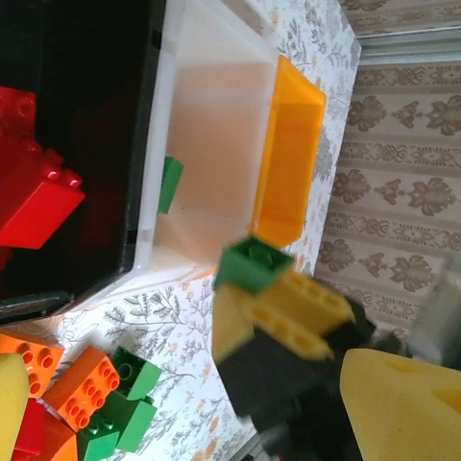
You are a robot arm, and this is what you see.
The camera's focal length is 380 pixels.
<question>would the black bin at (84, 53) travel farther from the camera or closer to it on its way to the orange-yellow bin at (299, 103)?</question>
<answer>farther</answer>
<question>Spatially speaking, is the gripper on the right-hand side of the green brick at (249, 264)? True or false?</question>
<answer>false</answer>
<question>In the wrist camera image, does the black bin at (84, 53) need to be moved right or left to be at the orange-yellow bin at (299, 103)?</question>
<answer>right</answer>
